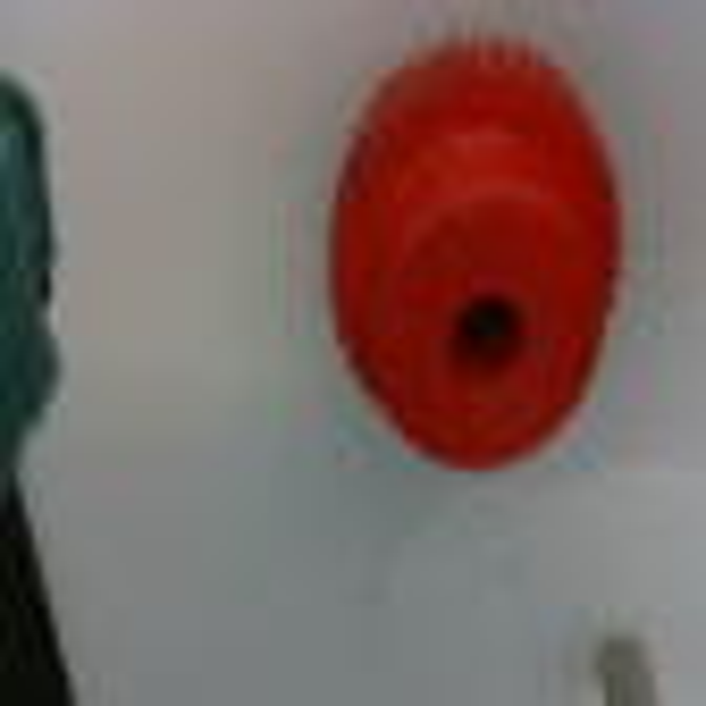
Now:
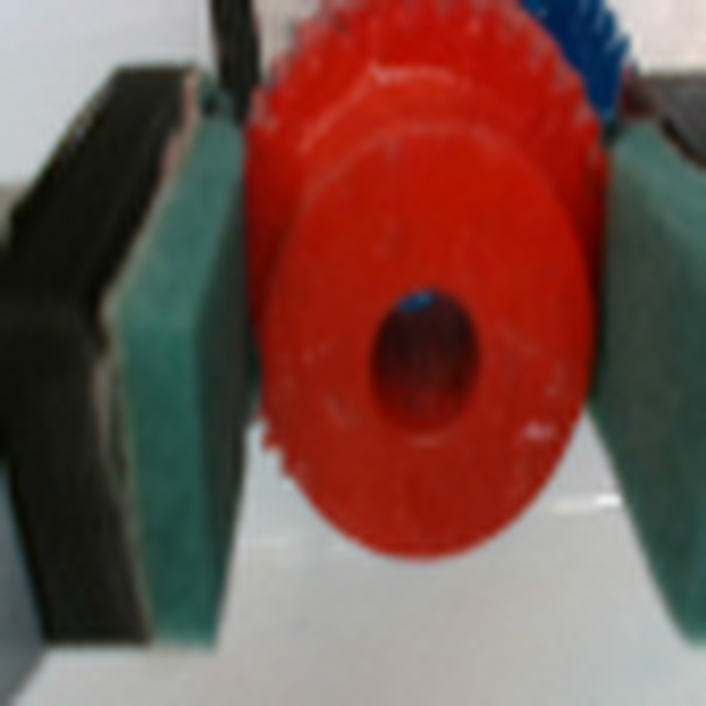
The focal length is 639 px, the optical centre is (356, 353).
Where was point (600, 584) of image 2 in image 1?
out of view
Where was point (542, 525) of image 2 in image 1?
out of view
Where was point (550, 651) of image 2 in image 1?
out of view
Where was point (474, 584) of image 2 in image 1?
out of view
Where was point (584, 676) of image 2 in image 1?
out of view
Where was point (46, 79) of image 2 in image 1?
out of view
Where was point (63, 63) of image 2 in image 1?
out of view
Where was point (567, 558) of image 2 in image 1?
out of view
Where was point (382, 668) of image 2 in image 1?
out of view
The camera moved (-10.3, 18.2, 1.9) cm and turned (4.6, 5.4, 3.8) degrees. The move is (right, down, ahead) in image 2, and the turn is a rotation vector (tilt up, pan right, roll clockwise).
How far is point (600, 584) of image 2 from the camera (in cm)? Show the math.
Match in image 1: out of view, so can't triangulate
Depth ~ 35.9 cm
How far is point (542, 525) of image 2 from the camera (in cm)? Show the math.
Match in image 1: out of view, so can't triangulate
Depth ~ 34.3 cm
